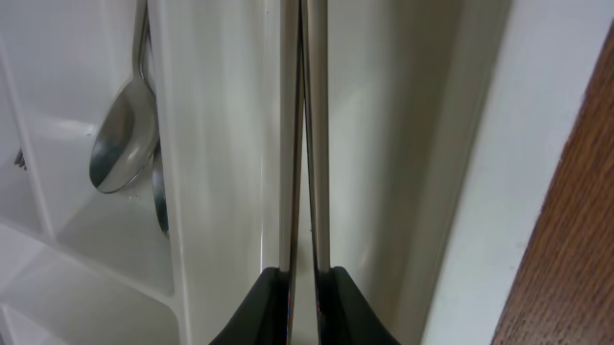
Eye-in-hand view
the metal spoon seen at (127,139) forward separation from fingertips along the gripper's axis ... 9 centimetres.
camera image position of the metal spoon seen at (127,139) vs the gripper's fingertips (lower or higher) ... Higher.
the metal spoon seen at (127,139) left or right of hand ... Left.
